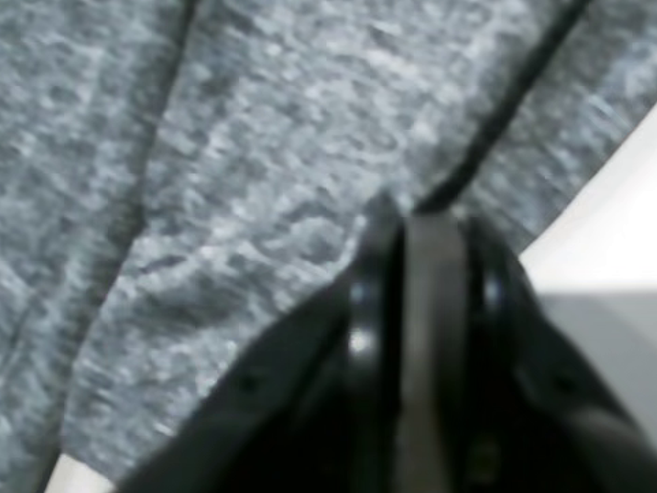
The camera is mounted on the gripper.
the surface at (x=570, y=269) depth from viewpoint (centimetres): 13.4
the surface at (x=519, y=120) z-depth (centimetres): 13.5
lens-to-surface at (x=198, y=363) distance (centimetres): 15.4
the surface at (x=596, y=265) depth estimate (centimetres): 13.2
estimated 3D distance, the surface at (x=198, y=363) to the surface at (x=269, y=295) (centimetres): 2.1
